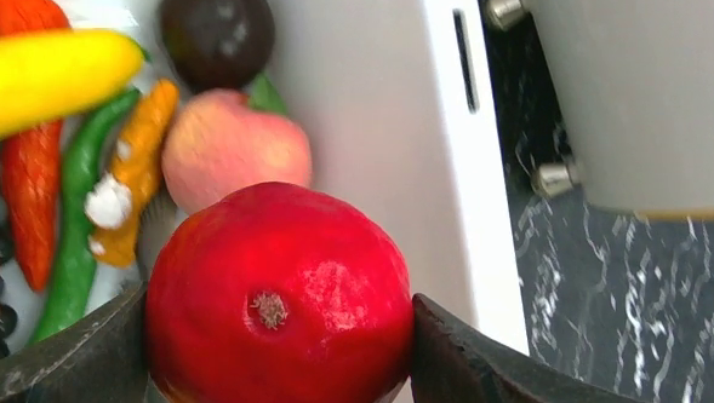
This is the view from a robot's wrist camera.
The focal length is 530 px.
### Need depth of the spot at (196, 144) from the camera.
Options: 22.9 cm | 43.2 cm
22.9 cm

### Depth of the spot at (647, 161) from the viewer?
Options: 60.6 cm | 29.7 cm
29.7 cm

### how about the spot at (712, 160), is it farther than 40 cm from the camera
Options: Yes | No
No

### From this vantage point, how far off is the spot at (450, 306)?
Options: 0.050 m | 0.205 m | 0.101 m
0.205 m

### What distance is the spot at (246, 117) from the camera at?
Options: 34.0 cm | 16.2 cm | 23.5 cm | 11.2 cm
23.5 cm

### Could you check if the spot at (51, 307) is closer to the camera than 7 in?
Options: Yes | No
No

